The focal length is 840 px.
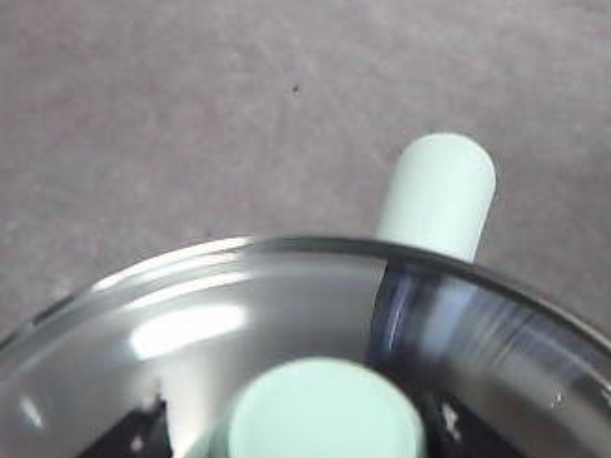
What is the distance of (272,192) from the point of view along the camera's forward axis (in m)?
0.425

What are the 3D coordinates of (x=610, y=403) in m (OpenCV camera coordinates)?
(0.062, 0.035, 0.173)

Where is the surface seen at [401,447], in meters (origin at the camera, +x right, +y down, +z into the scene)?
(0.013, 0.030, 0.115)

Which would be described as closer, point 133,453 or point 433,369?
point 133,453

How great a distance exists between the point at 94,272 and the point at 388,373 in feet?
0.736

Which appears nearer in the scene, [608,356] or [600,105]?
[608,356]

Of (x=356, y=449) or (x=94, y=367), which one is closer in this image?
(x=356, y=449)

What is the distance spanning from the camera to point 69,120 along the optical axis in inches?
18.24

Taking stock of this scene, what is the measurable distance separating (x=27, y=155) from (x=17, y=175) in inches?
0.66

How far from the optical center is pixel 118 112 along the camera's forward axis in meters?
0.470

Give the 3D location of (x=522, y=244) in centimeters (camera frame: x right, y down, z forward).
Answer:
(10.2, 0.7, 40.1)

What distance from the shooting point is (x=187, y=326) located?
7.51 inches

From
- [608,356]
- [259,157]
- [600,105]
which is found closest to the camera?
[608,356]

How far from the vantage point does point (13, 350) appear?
17.2cm

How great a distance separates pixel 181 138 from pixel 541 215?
19.1 cm

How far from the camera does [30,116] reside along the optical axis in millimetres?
465

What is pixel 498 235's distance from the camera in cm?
40.6

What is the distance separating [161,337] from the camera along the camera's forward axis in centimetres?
18.8

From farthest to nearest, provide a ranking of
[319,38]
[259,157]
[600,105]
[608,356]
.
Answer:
1. [319,38]
2. [600,105]
3. [259,157]
4. [608,356]

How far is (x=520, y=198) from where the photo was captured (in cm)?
42.4

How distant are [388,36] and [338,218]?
16.8 cm
